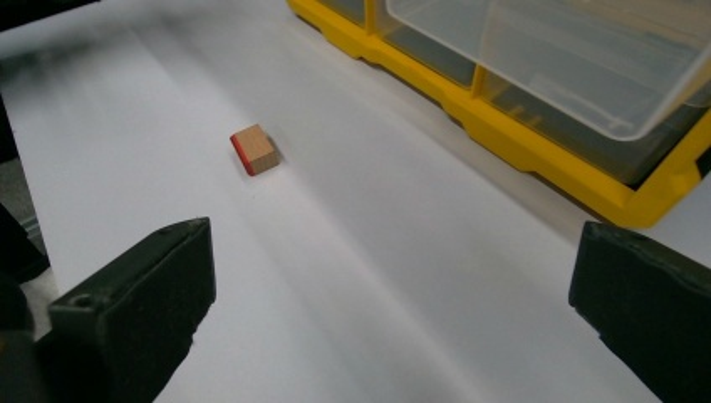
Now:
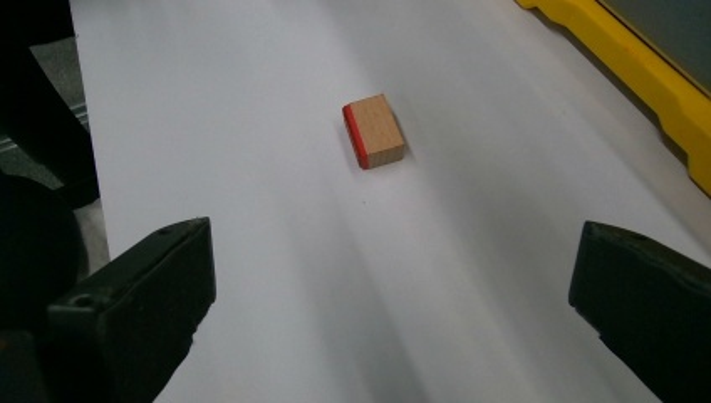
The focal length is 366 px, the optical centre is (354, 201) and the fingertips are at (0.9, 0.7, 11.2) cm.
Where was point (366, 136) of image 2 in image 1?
[247, 151]
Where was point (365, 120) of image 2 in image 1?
[246, 141]
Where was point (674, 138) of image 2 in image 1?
[453, 115]
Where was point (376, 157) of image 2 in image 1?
[257, 163]
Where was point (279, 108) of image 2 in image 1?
[183, 147]
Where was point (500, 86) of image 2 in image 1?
[343, 107]
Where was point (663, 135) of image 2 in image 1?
[450, 115]
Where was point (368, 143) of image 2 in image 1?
[249, 155]
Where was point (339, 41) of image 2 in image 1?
[224, 96]
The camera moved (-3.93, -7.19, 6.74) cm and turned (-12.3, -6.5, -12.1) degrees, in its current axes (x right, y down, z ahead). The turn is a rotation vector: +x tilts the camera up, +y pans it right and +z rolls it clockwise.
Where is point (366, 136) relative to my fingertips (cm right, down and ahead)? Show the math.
In image 1: (247, 151)
Lens distortion: small
Corrected for the turn = (247, 151) rotated by (12.3, 6.5, 12.1) degrees = (307, 52)
Parallax in y = 52 - 136 = -84 px
Pixels from centre = 52 - 201 = -149 px
Depth = (focal length * move down - pixels from centre * move ahead) / parallax = (366 * (-7.19) - (-149) * 6.74) / (-84) = (-2631.54 - (-1004.26)) / (-84) = -1627.28 / (-84) = 19.4 cm
Right of the camera = (x - centre x) * depth / focal length = (366 - 354) * 19.4 / 366 = 0.6 cm
Down from the camera = (y - centre y) * depth / focal length = (136 - 201) * 19.4 / 366 = -3.4 cm
From the fingertips = (right, down, depth) - fingertips = (0.6, -3.4, 19.4) - (0.9, 0.7, 11.2) = (-0.3, -4.1, 8.2) cm
Would closing now pinch that exact spot? no
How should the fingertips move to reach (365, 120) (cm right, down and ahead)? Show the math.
In image 1: (246, 141)
Lens distortion: small
Corrected for the turn = (246, 141) rotated by (12.3, 6.5, 12.1) degrees = (308, 41)
Parallax in y = 41 - 120 = -79 px
Pixels from centre = 41 - 201 = -160 px
Depth = (focal length * move down - pixels from centre * move ahead) / parallax = (366 * (-7.19) - (-160) * 6.74) / (-79) = (-2631.54 - (-1078.4)) / (-79) = -1553.14 / (-79) = 19.7 cm
Right of the camera = (x - centre x) * depth / focal length = (365 - 354) * 19.7 / 366 = 0.6 cm
Down from the camera = (y - centre y) * depth / focal length = (120 - 201) * 19.7 / 366 = -4.4 cm
From the fingertips = (right, down, depth) - fingertips = (0.6, -4.4, 19.7) - (0.9, 0.7, 11.2) = (-0.3, -5.1, 8.5) cm
Would closing now pinch that exact spot? no
